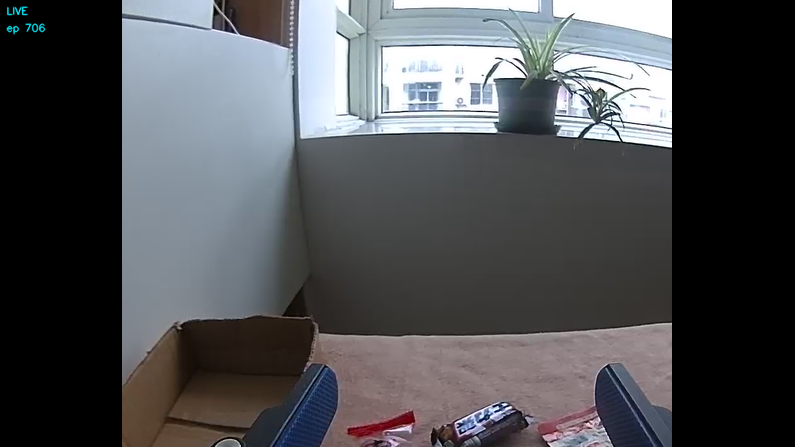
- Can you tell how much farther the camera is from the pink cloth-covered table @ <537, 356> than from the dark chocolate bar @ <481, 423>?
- 3.9in, approximately.
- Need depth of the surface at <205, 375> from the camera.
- Around 13.9in.
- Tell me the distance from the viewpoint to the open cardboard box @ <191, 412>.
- Somewhere near 11.7in.
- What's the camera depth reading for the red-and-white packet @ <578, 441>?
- Looks like 9.4in.
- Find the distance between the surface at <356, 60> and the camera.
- About 55.8in from the camera.
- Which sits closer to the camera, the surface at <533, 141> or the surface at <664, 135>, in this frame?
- The surface at <533, 141>, it seems.
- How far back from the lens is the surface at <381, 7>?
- Close to 54.1in.
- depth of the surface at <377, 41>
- I'd say 56.2in.
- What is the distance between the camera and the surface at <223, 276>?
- Somewhere near 21.0in.
